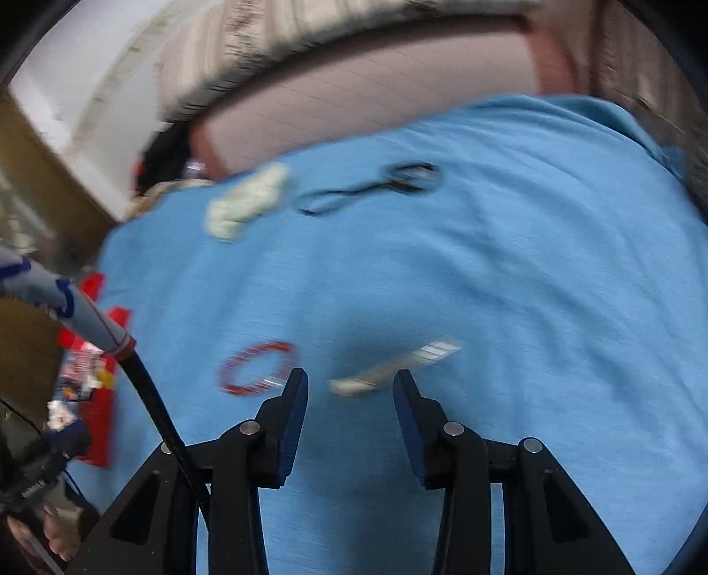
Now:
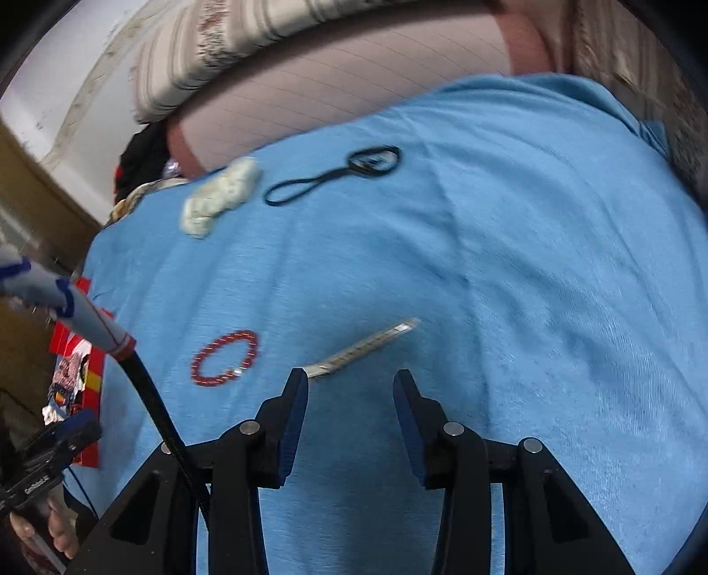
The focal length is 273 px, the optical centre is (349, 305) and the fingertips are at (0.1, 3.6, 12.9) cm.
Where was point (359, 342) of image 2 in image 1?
[400, 359]
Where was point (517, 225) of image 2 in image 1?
[549, 250]
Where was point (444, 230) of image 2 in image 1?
[481, 251]
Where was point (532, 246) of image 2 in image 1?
[563, 271]
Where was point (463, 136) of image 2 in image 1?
[493, 155]
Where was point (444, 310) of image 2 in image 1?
[481, 330]
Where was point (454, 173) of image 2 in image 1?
[489, 194]
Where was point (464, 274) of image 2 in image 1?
[501, 295]
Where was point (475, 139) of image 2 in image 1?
[506, 160]
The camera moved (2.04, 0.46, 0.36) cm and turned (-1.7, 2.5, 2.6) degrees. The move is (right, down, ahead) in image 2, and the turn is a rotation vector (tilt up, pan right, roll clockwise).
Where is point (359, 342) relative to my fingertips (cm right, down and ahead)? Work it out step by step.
Same point in image 1: (400, 359)
Lens distortion: small
Corrected for the turn = (400, 359) rotated by (1.7, -2.5, -2.6) degrees = (390, 348)
Parallax in x = 390 - 359 = 31 px
Pixels from centre = 390 - 349 = 41 px
Depth = (focal length * move right - pixels from centre * move ahead) / parallax = (273 * 2.04 - 41 * 0.36) / 31 = (556.92 - 14.76) / 31 = 542.16 / 31 = 17.5 cm
Right of the camera = (x - centre x) * depth / focal length = (359 - 349) * 17.5 / 273 = 0.6 cm
Down from the camera = (y - centre y) * depth / focal length = (342 - 305) * 17.5 / 273 = 2.4 cm
Offset = (right, down, depth) - fingertips = (0.6, 2.4, 17.5) - (0.1, 3.6, 12.9) = (0.5, -1.2, 4.6) cm
Between the fingers? no
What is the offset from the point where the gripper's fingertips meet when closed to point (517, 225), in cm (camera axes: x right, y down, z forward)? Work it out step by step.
Same point in image 1: (549, 250)
Lens distortion: too large to triangulate
Depth by eye ≈ 15.6 cm
Right of the camera ≈ 11.6 cm
Down from the camera ≈ -5.5 cm
Offset = (right, down, depth) - fingertips = (11.6, -5.5, 15.6) - (0.1, 3.6, 12.9) = (11.5, -9.1, 2.7) cm
Between the fingers? no
